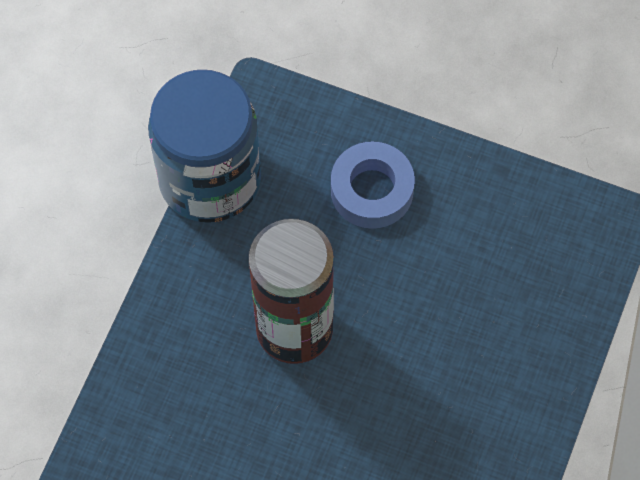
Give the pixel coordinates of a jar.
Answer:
[205,145]

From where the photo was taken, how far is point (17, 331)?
1.31m

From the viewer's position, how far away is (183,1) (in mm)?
1410

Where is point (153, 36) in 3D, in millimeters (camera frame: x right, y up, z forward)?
(-123, 150, 1398)

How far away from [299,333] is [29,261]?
8.49 inches

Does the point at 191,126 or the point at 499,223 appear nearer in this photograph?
the point at 191,126

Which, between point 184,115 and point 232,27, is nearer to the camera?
point 184,115

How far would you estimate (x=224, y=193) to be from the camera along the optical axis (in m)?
1.29

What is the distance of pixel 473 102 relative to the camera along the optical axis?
4.513 ft

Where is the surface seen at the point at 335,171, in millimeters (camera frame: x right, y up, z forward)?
(11, 48, 1333)

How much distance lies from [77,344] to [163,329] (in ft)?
0.20

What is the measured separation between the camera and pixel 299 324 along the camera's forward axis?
1223mm

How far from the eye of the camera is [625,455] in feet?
7.29

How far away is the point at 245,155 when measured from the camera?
1.27 m

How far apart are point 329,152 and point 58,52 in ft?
0.71

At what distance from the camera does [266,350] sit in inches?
50.85

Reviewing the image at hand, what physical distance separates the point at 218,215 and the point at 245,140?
8.5 cm

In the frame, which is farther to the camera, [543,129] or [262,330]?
[543,129]
